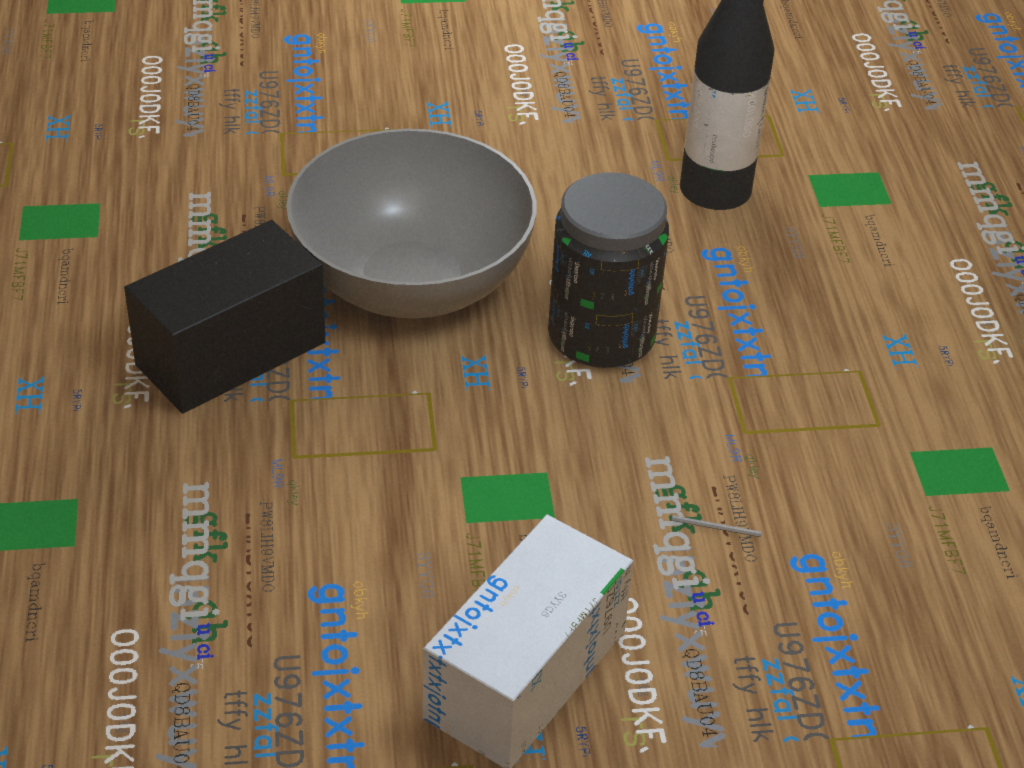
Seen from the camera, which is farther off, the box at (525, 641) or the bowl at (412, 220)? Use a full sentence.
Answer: Measured from the camera, the farther of the box at (525, 641) and the bowl at (412, 220) is the bowl.
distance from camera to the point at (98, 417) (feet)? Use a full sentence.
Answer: The range from the camera to the point at (98, 417) is 4.3 feet.
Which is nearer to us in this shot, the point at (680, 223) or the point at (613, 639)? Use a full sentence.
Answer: The nearer to the camera, of the point at (680, 223) and the point at (613, 639), is the point at (613, 639).
